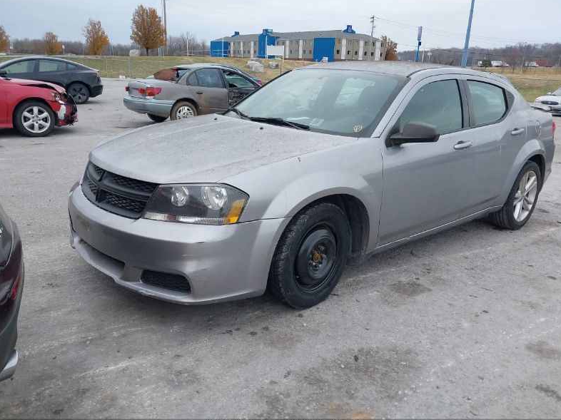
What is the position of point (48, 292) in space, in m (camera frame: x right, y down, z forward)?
(-1.65, 0.59, 3.64)

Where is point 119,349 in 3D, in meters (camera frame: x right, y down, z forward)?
(-0.94, 0.82, 2.99)

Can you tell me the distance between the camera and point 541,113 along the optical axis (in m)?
5.53

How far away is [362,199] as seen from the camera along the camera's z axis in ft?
11.7

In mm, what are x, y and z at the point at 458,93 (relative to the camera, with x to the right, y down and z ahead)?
(1583, -1040, 4466)

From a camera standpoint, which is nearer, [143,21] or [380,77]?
[380,77]

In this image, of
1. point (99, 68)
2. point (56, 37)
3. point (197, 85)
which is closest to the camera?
point (197, 85)

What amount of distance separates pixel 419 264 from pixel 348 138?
1.47 meters

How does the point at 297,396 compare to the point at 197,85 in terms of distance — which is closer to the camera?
the point at 297,396

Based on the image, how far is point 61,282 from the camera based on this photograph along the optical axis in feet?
12.5

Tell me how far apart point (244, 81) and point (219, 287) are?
1015cm

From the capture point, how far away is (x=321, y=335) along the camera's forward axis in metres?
3.21

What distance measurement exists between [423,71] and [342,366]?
2581 millimetres

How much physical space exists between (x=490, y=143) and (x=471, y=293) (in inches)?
59.3

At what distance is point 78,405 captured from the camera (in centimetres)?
251

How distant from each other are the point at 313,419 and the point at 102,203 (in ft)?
6.19

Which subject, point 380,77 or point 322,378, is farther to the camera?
point 380,77

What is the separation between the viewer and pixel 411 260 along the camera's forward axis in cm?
452

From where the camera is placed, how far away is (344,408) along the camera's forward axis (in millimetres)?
2554

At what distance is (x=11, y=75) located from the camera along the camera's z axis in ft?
47.7

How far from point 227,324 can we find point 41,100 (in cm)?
854

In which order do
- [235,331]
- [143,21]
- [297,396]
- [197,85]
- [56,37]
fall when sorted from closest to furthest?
[297,396]
[235,331]
[197,85]
[143,21]
[56,37]

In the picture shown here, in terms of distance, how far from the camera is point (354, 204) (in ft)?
12.0
